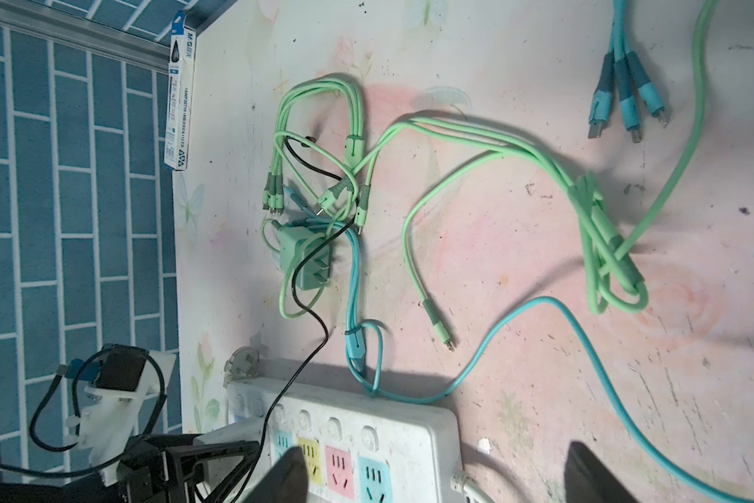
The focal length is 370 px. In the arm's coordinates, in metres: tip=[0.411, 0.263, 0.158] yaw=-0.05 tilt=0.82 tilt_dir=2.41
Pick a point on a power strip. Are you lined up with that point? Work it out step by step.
Power strip: at (383, 450)
Where the gripper would land if it went straight down: (586, 356)
Gap right in the image ≈ -0.133 m
Gap up in the image ≈ -0.080 m
Image right, in the arm's axes = (cos(yaw), sin(yaw)) = (cos(-0.05), sin(-0.05)) = (0.999, -0.050)
Image up, in the arm's axes = (-sin(yaw), cos(yaw)) = (0.050, 0.999)
Move = gap right × image right + gap up × image up = -0.133 × (0.999, -0.050) + (-0.080) × (0.050, 0.999) = (-0.137, -0.073) m
Goal = tip + move = (0.411, 0.263) + (-0.137, -0.073) = (0.274, 0.190) m
Distance to move = √((-0.137)² + (-0.073)²) = 0.155 m
Lined up (within 0.02 m)? 0.155 ≥ 0.02, so no
